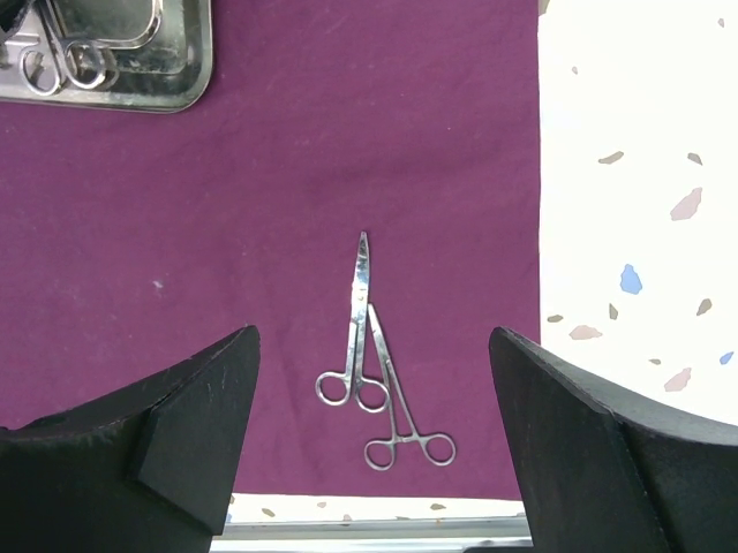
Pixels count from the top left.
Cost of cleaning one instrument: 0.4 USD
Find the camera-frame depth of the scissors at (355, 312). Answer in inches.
12.4

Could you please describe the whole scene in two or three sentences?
Two ring-handled metal instruments, one resembling scissors and the other a slim clamp, lie touching each other on a purple cloth. A metal tray holding more ring-handled metal tools is partly visible in the top left corner, and a white speckled surface shows along the right side and bottom. Two dark gripper fingers reach in from the lower corners.

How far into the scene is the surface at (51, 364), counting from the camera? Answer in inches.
14.5

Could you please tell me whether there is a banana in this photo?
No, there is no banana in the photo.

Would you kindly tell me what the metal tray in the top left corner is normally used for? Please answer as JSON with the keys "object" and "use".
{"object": "metal tray", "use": "holding and carrying tools or instruments"}

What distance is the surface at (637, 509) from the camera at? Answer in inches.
2.6

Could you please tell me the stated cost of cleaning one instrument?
0.4 USD

